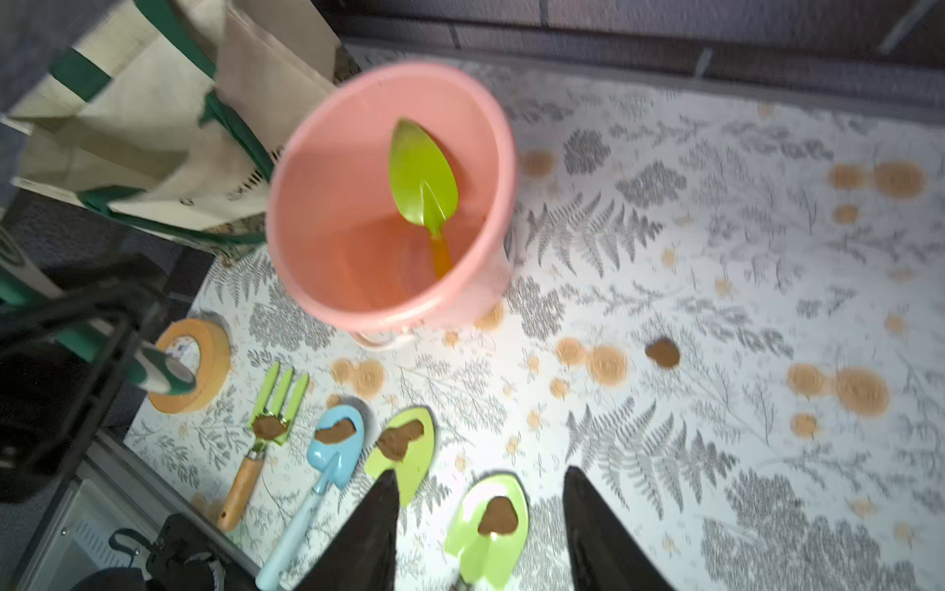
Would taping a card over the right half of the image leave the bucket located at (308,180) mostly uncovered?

yes

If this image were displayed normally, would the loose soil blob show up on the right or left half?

right

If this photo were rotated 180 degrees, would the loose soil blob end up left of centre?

yes

